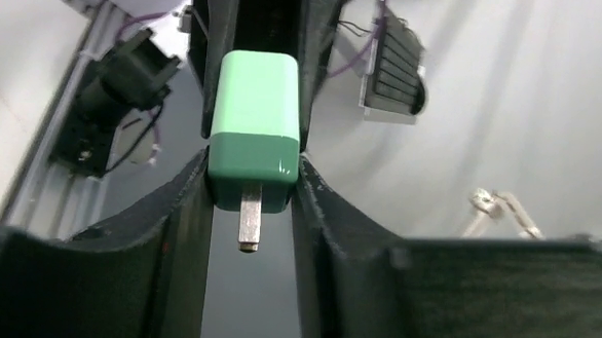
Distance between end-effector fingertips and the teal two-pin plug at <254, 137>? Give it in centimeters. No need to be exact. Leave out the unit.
3
